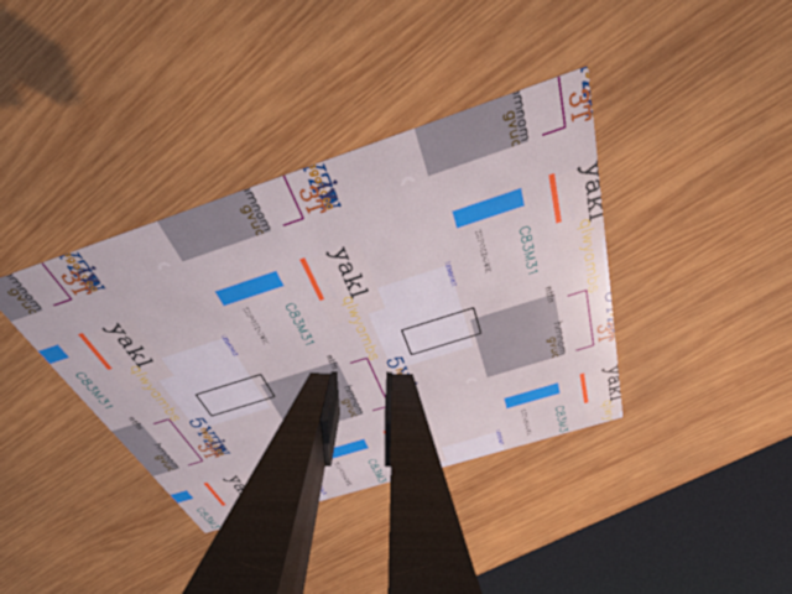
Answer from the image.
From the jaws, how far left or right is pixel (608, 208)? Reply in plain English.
From here, 112 mm to the right.
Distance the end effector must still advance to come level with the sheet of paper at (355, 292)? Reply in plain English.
98 mm.
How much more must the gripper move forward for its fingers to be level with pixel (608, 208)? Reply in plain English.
Roughly 106 mm ahead of the tips.
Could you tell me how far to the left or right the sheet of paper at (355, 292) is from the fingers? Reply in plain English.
I'd say 11 mm to the left.
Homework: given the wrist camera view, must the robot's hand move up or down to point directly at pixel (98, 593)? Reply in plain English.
Shift down, then it points at pixel (98, 593).
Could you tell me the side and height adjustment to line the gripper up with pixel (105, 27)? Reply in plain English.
Correction is 100 mm to the left and 99 mm up.
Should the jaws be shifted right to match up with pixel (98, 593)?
no
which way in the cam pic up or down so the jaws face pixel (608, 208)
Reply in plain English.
Up in the wrist-cam view.
